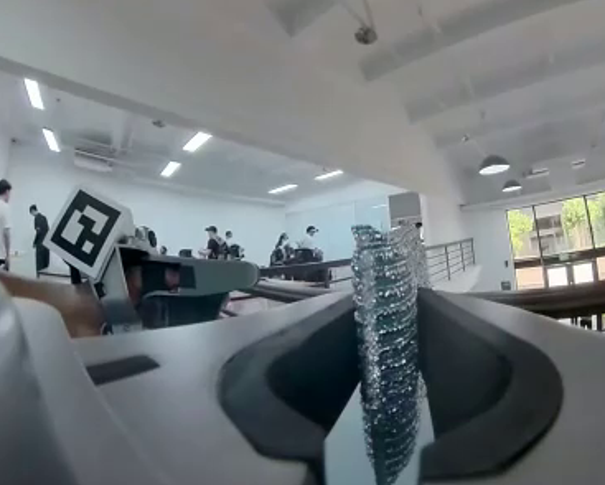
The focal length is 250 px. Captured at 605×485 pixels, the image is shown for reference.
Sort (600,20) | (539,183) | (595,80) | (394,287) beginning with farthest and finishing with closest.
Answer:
1. (539,183)
2. (595,80)
3. (600,20)
4. (394,287)

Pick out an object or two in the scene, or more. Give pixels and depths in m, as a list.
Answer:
- scrubber (389, 368): 0.099 m

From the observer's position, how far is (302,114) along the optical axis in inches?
105.89

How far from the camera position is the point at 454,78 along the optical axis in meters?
2.814

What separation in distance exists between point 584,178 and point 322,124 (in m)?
6.384

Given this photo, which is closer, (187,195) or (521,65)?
(521,65)

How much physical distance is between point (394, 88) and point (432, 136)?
182.1cm

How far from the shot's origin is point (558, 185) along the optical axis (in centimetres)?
378.8

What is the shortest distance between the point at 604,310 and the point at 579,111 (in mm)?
5240

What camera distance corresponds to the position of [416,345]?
102mm

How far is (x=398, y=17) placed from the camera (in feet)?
6.636

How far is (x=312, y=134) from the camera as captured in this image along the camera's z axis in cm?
281.3

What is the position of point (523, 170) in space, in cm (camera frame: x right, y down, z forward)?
(548.8, -150.7, 437.9)

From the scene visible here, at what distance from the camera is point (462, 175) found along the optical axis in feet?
18.938

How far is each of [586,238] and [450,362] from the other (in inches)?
308.58

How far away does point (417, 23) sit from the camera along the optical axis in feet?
6.726

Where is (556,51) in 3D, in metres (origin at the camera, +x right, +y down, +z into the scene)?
(3.555, -2.609, 1.538)

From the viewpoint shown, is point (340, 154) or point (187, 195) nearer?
point (340, 154)
